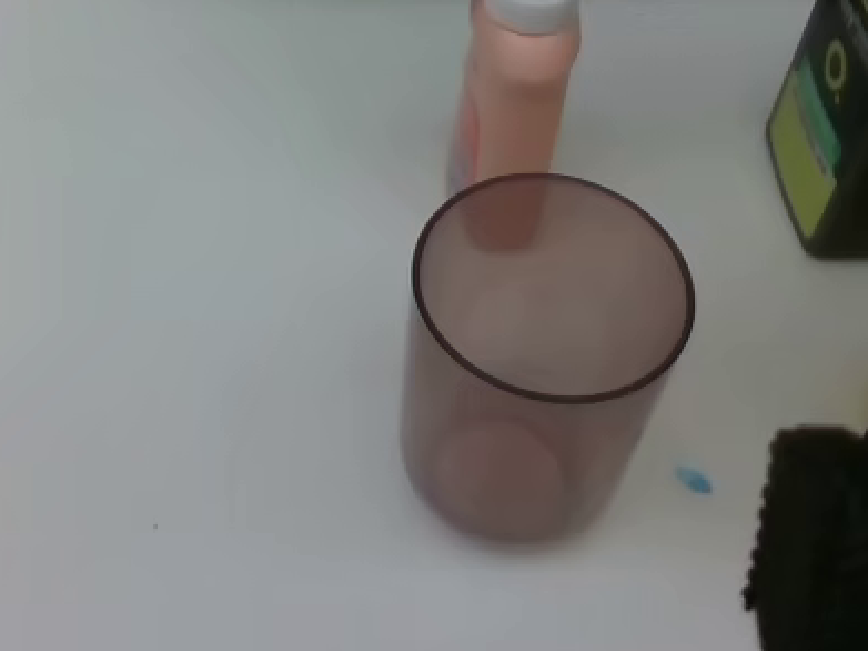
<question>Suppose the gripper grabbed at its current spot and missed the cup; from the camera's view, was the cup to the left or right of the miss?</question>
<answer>right</answer>
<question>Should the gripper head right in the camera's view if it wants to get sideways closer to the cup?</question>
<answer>yes</answer>
